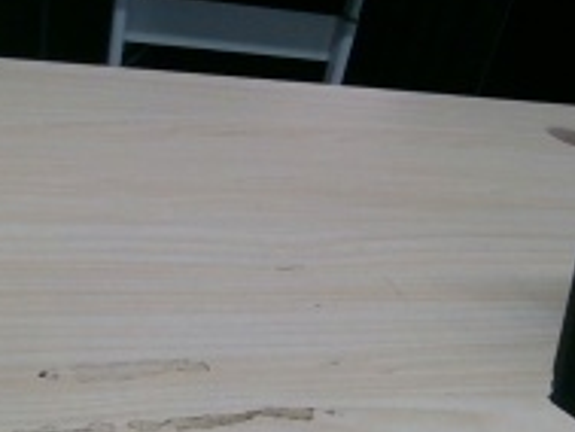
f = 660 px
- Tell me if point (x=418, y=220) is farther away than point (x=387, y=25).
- no
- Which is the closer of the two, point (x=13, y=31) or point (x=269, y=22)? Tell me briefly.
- Should be point (x=13, y=31).
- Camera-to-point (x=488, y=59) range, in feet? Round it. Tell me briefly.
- I'd estimate 5ft.
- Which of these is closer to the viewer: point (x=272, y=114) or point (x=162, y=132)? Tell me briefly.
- Point (x=162, y=132) is closest.
